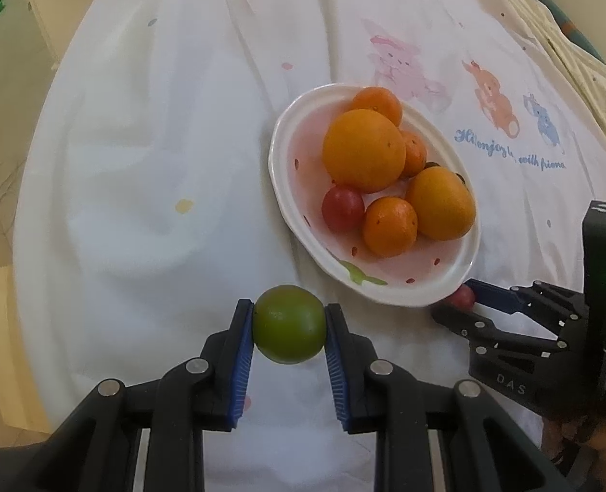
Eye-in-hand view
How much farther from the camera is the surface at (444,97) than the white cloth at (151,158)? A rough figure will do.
13 centimeters
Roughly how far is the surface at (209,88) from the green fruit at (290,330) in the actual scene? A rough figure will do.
20 centimeters
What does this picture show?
A black gripper holds a round green fruit above a white printed cloth, near a bowl of orange fruits and a small red one, while another black robotic gripper reaches in from the right.
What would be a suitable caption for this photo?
Robot grippers at work beside a bowl of fruit.
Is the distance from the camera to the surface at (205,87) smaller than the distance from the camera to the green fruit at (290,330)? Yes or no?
no
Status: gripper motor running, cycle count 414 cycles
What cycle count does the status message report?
The status message reports 414 cycles.
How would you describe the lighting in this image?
The lighting is soft and rather dim, with no harsh shadows.
